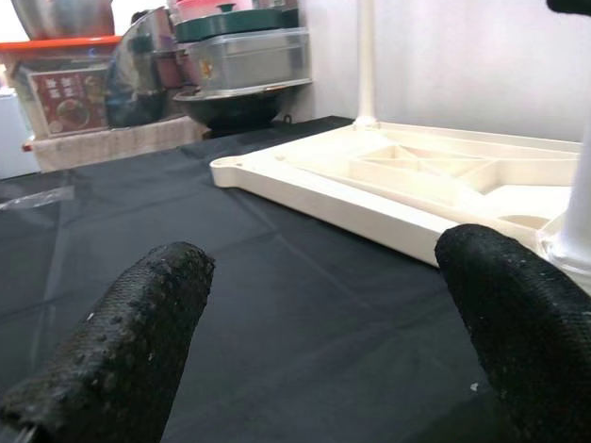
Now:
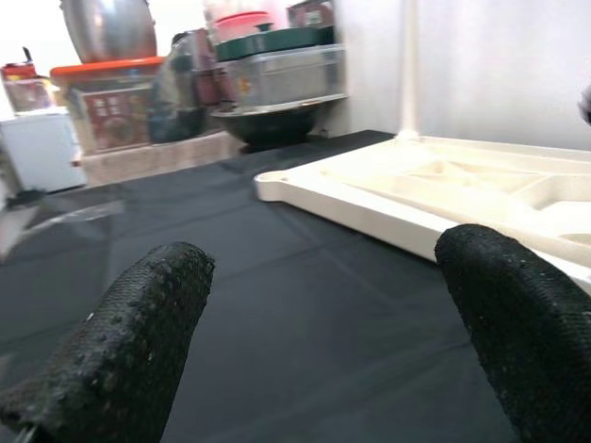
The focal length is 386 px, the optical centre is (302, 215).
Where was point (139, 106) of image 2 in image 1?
[95, 87]
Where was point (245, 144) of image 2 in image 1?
[208, 129]
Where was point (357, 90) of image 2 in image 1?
[321, 76]
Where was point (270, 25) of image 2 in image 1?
[232, 6]
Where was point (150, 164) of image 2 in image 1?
[109, 149]
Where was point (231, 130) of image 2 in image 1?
[194, 115]
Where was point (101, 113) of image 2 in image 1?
[53, 95]
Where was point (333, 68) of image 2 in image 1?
[297, 52]
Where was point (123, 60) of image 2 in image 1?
[77, 38]
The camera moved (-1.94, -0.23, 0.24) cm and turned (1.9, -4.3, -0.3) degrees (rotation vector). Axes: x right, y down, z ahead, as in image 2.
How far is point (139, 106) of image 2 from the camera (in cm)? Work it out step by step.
Same point in image 1: (95, 87)
Lens distortion: small
With the camera's turn undone = (95, 87) rotated by (-1.9, 4.3, 0.3) degrees = (133, 104)
Disparity in x = 133 - 139 = -6 px, too small to triangulate
Depth by eye: about 128.0 cm
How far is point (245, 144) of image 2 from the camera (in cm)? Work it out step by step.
Same point in image 1: (208, 129)
Lens distortion: small
With the camera's turn undone = (208, 129) rotated by (-1.9, 4.3, 0.3) degrees = (239, 143)
Disparity in x = 239 - 245 = -6 px, too small to triangulate
Depth by eye: about 119.7 cm
